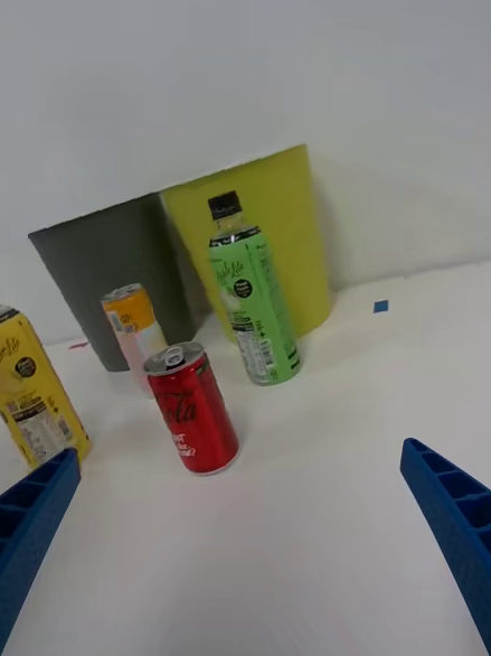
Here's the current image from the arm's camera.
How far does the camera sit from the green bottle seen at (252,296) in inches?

17.5 inches

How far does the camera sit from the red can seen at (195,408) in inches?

13.7 inches

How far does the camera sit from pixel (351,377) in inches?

17.9 inches

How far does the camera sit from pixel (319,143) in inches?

24.5 inches

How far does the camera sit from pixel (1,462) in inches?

19.7 inches

